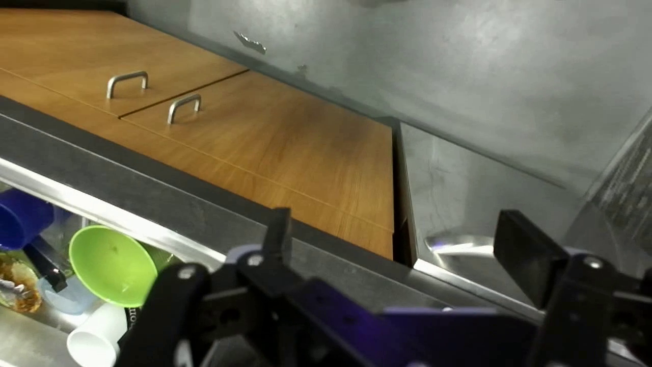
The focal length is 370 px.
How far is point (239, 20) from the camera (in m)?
1.129
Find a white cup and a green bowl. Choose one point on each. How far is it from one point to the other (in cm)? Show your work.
White cup: at (91, 343), depth ~ 60.2 cm
Green bowl: at (114, 266), depth ~ 57.2 cm
Offset across the image ~ 14.0 cm
Depth offset = 60.2 - 57.2 = 3.0 cm
Distance = sqrt(offset across the image**2 + depth offset**2) = sqrt(14.0**2 + 3.0**2) = 14.3 cm
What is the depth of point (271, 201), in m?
0.525
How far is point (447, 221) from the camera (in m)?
0.583
